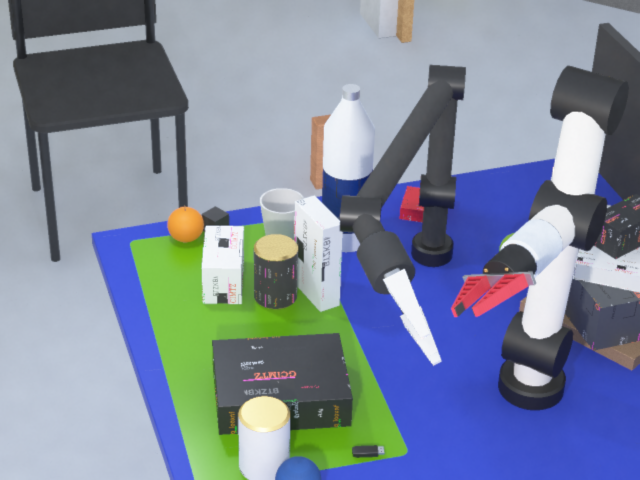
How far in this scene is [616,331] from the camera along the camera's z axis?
227.8 cm

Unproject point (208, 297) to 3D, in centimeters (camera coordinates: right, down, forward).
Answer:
(-18.9, 9.7, 239.3)

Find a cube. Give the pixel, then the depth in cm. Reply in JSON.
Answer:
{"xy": [215, 217], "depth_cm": 254.9}

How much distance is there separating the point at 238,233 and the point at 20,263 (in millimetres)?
1770

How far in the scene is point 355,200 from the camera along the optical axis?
216.9cm

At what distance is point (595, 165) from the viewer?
1.976m

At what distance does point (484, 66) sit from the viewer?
5085 millimetres

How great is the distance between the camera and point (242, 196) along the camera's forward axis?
436.3 cm

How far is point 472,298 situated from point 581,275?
495 mm

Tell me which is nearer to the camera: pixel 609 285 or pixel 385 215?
pixel 609 285

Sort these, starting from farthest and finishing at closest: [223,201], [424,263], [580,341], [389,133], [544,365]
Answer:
1. [389,133]
2. [223,201]
3. [424,263]
4. [580,341]
5. [544,365]

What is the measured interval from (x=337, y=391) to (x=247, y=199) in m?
2.252

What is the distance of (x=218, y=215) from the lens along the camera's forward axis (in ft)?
8.380

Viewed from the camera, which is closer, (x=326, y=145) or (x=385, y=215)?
(x=326, y=145)

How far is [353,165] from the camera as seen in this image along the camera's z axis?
7.963 ft

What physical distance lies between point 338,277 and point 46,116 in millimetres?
1702

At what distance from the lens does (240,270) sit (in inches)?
92.94

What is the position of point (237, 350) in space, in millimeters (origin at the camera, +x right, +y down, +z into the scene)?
(-129, 173, 2213)
